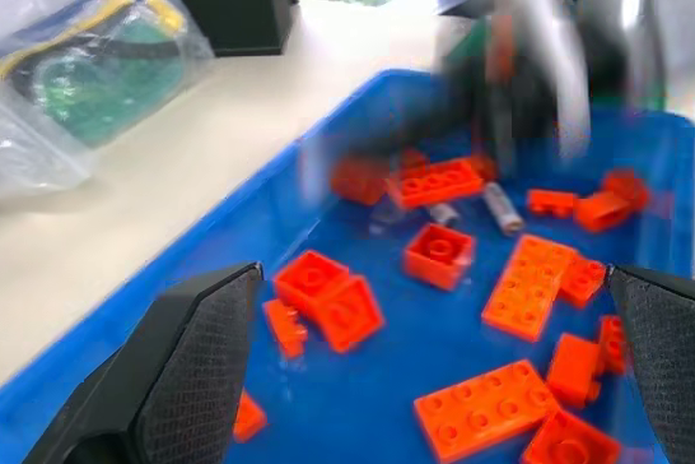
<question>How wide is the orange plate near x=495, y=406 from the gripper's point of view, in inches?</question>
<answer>approximately 1.2 in</answer>
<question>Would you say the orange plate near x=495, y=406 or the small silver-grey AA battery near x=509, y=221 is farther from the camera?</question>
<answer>the small silver-grey AA battery</answer>
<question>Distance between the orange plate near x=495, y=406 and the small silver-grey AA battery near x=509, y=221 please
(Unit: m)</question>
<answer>approximately 0.127 m</answer>
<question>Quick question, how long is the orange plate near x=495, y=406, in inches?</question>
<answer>approximately 2.3 in</answer>
